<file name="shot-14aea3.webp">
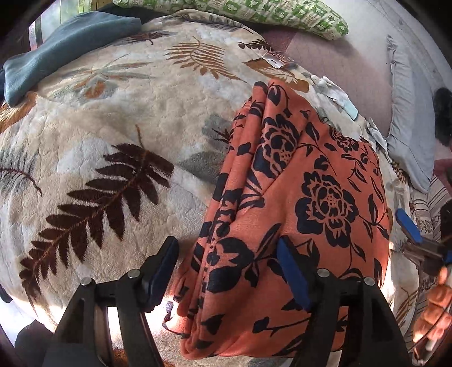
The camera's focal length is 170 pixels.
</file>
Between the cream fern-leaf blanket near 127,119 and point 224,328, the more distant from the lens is the cream fern-leaf blanket near 127,119.
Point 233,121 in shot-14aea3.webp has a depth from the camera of 19 cm.
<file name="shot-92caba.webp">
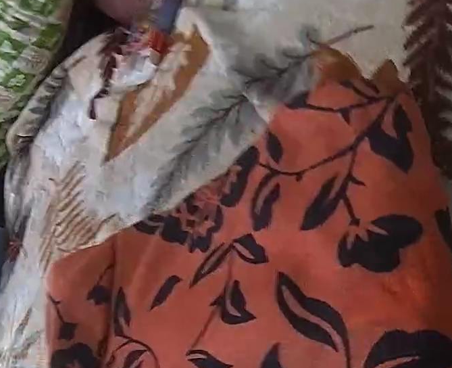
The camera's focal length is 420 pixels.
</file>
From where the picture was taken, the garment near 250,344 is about 15 cm away.
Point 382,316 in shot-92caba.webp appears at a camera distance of 12 cm.
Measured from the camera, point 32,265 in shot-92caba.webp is 45 cm away.
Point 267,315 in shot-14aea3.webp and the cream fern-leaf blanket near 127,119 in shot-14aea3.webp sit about 20 cm from each other.
